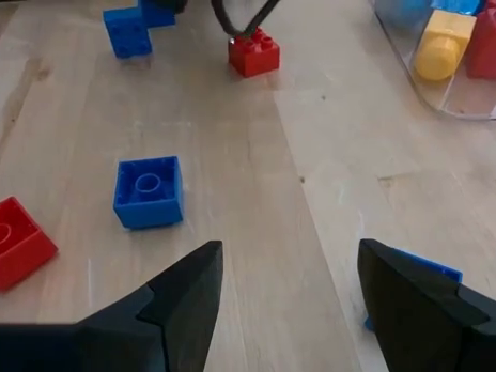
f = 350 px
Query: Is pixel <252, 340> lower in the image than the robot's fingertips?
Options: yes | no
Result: yes
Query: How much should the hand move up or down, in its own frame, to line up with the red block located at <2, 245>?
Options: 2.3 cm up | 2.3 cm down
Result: 2.3 cm down
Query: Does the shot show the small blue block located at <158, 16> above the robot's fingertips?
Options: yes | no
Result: yes
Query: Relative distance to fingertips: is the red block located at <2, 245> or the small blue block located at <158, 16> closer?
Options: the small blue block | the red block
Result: the red block
